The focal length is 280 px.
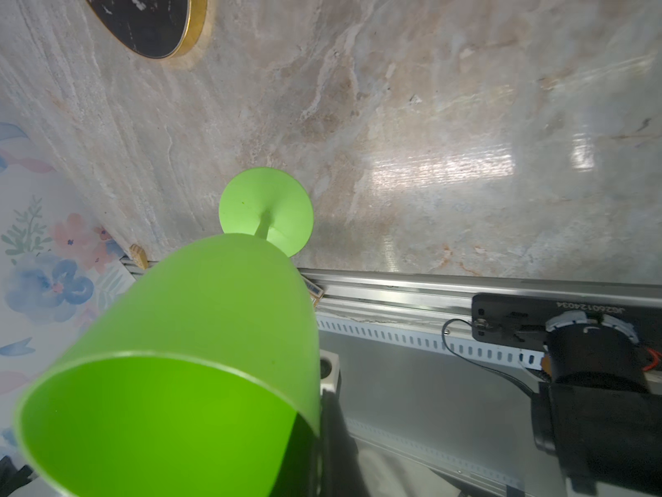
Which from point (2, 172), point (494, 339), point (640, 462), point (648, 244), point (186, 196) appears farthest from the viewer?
point (2, 172)

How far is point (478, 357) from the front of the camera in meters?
0.382

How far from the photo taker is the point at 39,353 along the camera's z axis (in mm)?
574

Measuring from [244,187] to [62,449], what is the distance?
0.164 metres

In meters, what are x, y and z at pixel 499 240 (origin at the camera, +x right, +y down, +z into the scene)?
(0.161, -0.007, 0.276)

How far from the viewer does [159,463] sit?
3.86 inches

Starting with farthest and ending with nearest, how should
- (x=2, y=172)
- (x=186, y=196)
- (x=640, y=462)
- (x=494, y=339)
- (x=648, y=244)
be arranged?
(x=2, y=172)
(x=186, y=196)
(x=494, y=339)
(x=648, y=244)
(x=640, y=462)

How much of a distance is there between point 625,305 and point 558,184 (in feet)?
0.436

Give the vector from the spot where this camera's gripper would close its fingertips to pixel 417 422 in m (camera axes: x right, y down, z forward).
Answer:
(0.176, 0.275, 0.470)

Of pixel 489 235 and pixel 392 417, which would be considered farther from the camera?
pixel 392 417

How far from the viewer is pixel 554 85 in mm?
195

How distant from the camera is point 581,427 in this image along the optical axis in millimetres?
198

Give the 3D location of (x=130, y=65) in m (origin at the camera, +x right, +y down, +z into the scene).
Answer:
(-0.239, -0.205, 0.320)

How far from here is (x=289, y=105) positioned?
0.903 ft

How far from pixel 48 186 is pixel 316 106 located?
0.689m

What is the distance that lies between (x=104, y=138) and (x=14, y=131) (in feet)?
1.044

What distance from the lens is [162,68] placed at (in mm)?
306

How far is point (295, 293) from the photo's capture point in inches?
4.03

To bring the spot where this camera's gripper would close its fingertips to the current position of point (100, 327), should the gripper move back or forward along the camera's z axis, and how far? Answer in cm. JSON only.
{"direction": "back", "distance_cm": 2.6}

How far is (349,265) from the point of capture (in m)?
0.379

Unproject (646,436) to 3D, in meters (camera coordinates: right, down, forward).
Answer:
(0.195, 0.109, 0.182)

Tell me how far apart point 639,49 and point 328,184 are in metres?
0.237

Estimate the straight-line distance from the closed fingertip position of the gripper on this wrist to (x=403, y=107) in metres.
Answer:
0.227

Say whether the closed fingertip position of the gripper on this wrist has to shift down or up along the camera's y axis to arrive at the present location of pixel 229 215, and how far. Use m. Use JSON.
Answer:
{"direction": "up", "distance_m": 0.075}

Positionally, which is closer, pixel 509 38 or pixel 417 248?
pixel 509 38

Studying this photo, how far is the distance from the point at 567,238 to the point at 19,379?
945 mm

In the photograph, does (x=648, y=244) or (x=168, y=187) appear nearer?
(x=648, y=244)
